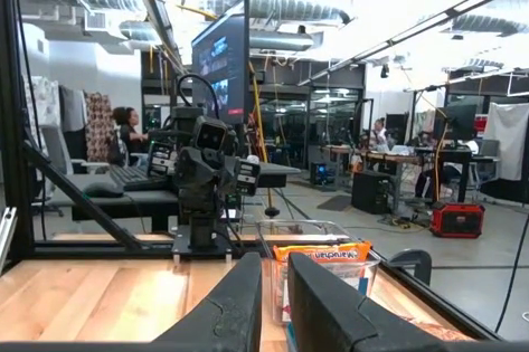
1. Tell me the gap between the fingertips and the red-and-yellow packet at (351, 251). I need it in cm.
About 41.4 cm straight-line.
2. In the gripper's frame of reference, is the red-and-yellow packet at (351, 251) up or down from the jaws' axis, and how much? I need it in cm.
Shift 18.1 cm down.
